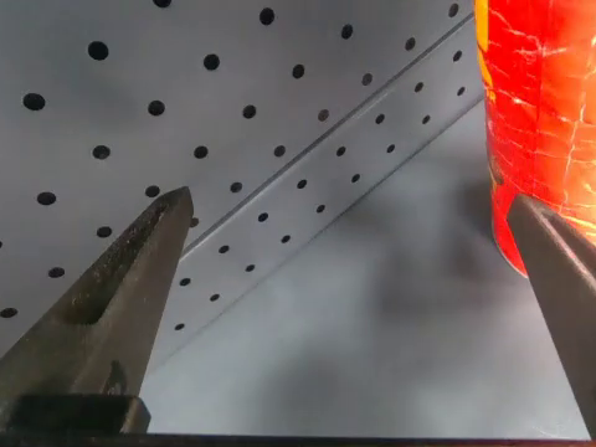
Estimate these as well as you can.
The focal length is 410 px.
Taking depth into account, the point at (73, 130) and the point at (299, 293) are 5.0 in apart.
Taking depth into account, the point at (505, 348) and the point at (27, 108) are 7.8 in apart.
Taking depth into account, the point at (563, 112) and the point at (484, 279) are 3.9 in apart.
Of the point at (299, 293) and the point at (563, 112), the more remote from the camera is the point at (299, 293).
The point at (505, 348) appears at a camera distance of 6.4 in.
